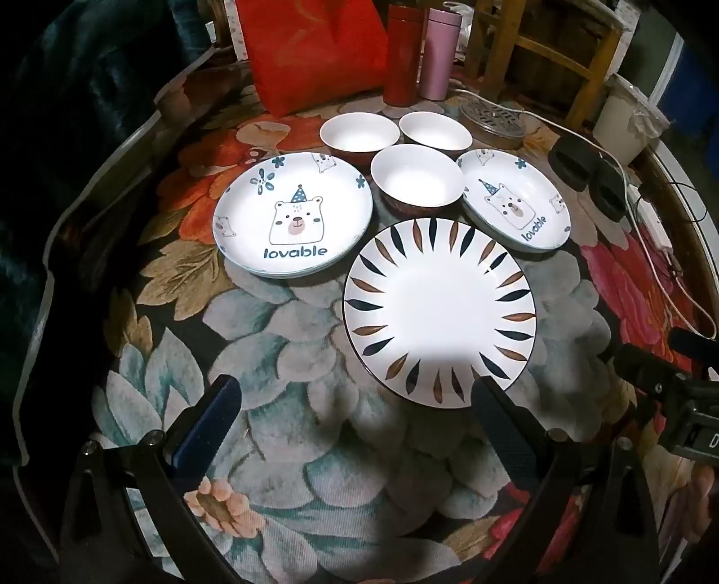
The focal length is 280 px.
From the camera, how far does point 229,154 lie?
38.2cm

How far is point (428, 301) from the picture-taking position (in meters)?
0.280

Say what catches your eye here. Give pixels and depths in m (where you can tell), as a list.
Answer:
- red flask (402,54)
- red bag (315,50)
- leaf-patterned plate (438,310): 0.276 m
- pink flask (438,52)

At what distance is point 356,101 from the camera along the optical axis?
1.480 ft

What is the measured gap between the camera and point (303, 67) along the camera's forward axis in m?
0.339

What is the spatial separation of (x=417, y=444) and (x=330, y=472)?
0.277ft

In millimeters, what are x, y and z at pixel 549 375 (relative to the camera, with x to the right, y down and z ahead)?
(215, 86, 249)

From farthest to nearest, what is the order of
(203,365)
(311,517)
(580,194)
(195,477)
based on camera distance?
(580,194) > (203,365) > (311,517) > (195,477)

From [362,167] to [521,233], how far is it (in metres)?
0.237

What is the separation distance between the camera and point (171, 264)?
0.298m

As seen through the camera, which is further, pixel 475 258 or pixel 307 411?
pixel 475 258

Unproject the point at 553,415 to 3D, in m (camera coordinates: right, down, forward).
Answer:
(0.215, 0.129, 0.230)

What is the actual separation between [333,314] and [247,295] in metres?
0.097

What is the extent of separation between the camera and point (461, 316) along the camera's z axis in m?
0.274

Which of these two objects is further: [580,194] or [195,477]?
[580,194]

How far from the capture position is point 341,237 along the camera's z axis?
0.986ft

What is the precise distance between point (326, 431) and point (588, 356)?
0.325 meters

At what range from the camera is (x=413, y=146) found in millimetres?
314
